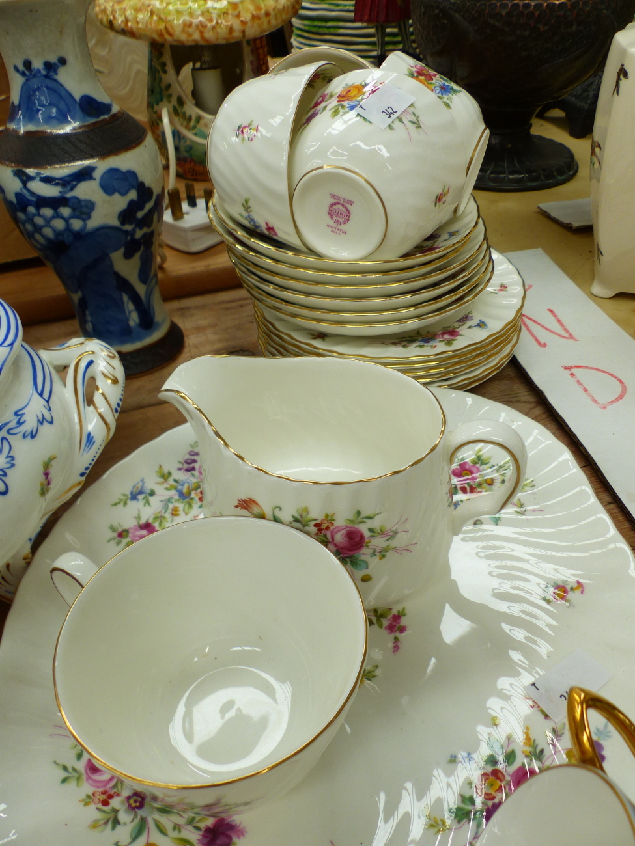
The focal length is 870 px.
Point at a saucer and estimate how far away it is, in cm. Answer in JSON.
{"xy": [424, 341], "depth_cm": 52.6}
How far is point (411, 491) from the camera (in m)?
0.375
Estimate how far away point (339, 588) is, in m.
0.371
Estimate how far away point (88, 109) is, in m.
0.487
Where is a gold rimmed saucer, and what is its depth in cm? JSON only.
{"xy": [393, 358], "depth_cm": 50.7}
